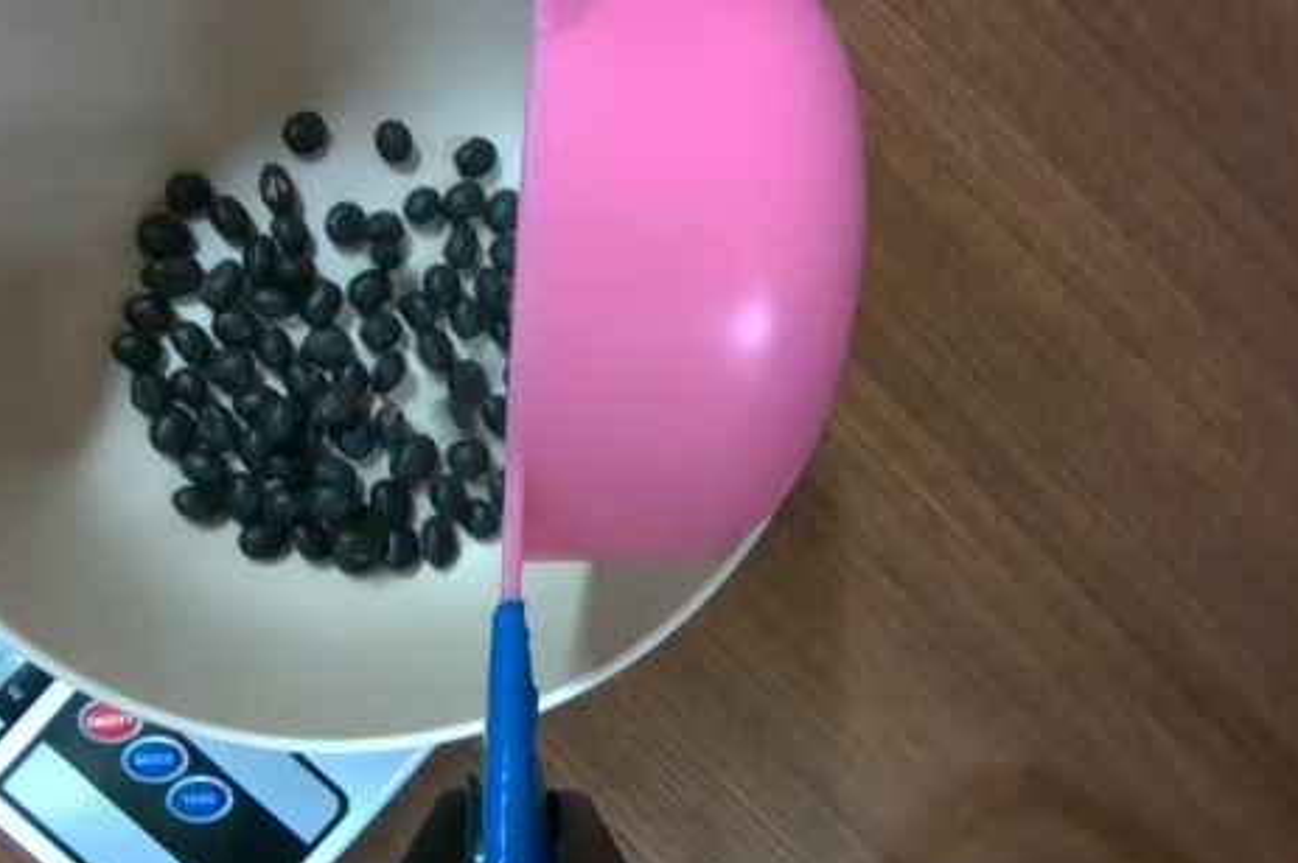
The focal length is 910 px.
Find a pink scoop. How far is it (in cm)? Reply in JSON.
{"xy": [696, 186], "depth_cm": 9.0}
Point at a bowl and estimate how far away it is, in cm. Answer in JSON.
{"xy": [9, 116], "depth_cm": 16.8}
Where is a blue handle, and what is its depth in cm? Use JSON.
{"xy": [514, 816], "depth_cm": 7.6}
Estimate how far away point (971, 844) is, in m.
0.259
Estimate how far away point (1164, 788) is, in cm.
26.7
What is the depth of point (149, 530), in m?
0.190
